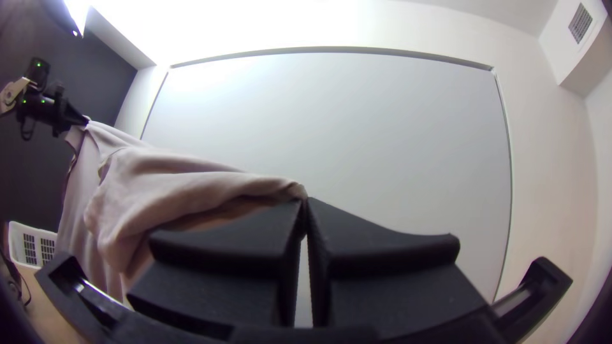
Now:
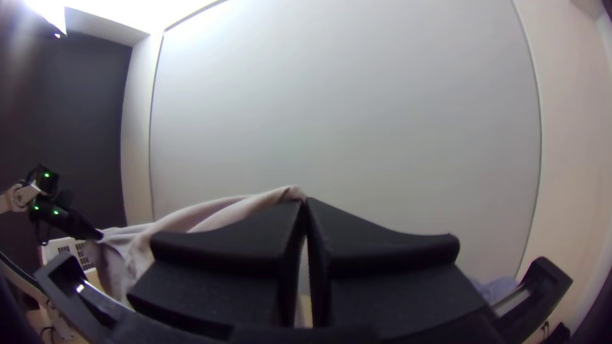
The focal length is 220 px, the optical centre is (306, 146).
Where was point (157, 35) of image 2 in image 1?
[163, 69]
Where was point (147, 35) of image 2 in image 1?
[154, 65]
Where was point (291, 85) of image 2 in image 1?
[271, 158]
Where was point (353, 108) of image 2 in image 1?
[324, 192]
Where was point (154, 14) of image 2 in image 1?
[163, 45]
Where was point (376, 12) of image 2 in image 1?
[364, 100]
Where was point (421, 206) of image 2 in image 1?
hidden
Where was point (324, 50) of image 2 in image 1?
[308, 131]
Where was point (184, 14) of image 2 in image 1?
[189, 56]
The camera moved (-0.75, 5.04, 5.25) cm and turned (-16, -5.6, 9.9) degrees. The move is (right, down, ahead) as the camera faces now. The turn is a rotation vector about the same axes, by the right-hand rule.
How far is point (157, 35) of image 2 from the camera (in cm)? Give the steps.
In image 1: (163, 69)
Lens distortion: too large to triangulate
Depth: about 104.1 cm
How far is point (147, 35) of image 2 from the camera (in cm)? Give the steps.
In image 1: (154, 65)
Lens distortion: too large to triangulate
Depth: about 110.0 cm
